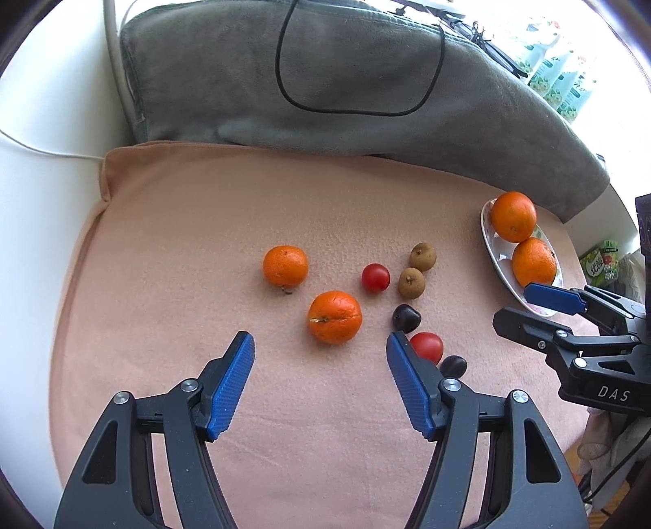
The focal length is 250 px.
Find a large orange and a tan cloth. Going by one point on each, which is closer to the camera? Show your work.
Large orange: pixel (335, 313), depth ≈ 17.1 cm
Tan cloth: pixel (322, 447), depth ≈ 15.0 cm
Depths: 15.0 < 17.1
Closer: tan cloth
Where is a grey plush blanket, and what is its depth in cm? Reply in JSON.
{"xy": [208, 77], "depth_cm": 18.3}
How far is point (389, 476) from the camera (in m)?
0.141
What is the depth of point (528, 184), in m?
0.294
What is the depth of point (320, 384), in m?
0.173
